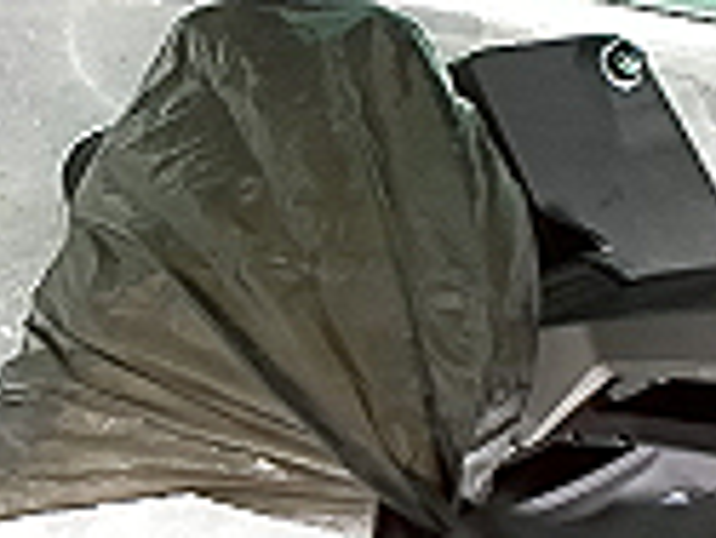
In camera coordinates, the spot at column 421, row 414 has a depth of 5.2 in.
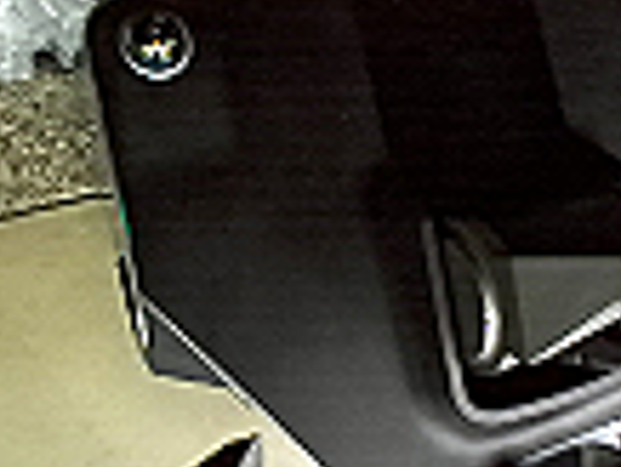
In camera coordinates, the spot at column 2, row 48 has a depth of 23.6 in.
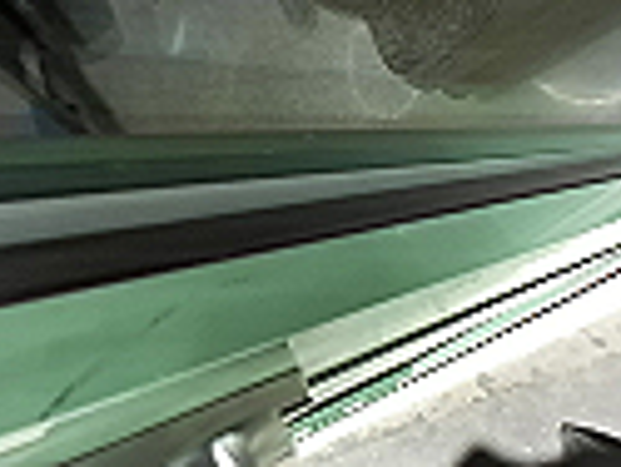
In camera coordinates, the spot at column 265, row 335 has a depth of 6.0 in.
